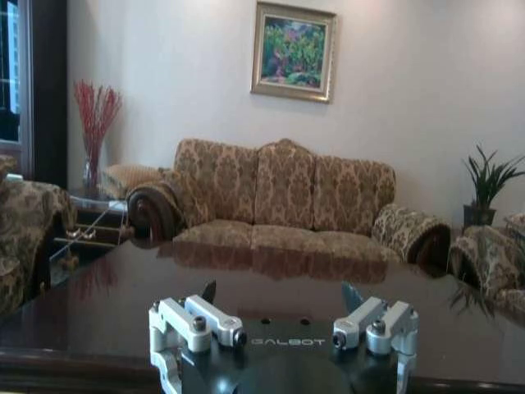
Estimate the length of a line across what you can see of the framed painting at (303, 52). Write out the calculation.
True size ≈ 78.9 cm
Edge pixels: (254, 49), (333, 55)
Size in the image = √((333 − 254)² + (55 − 49)²) = 79 px
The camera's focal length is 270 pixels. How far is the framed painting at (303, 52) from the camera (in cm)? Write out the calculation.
Depth = focal length × true size / size in the image = 270 × 78.9 / 79 = 269.7 cm
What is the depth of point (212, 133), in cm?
273.0
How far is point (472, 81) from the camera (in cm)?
274.2
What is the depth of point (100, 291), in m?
0.845
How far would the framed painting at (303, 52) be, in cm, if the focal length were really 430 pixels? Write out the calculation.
Depth = focal length × true size / size in the image = 430 × 78.9 / 79 = 429.5 cm
